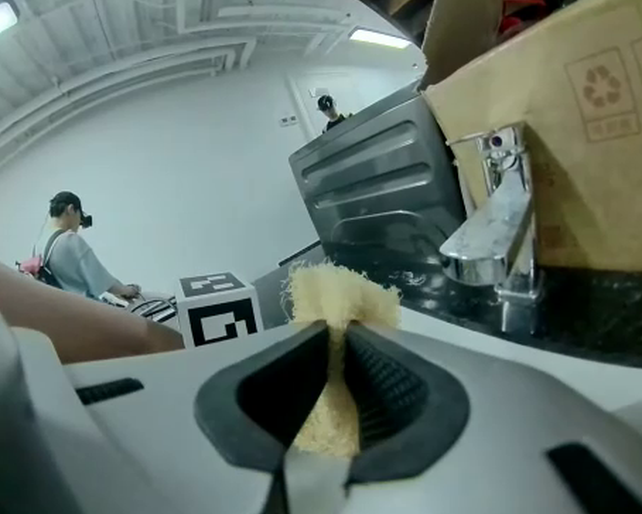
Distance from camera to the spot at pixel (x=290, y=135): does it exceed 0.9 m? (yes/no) yes
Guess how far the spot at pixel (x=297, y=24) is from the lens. 1.37 m
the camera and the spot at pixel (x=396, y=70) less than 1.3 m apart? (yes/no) no
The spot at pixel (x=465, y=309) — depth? 0.20 m
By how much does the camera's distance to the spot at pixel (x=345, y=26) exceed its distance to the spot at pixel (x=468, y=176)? 1.36 m
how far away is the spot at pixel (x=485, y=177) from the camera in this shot 0.19 m
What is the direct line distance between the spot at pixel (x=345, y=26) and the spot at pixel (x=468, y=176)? 2.84 m
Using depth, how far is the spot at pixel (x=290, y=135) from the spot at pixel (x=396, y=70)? 2.20 m
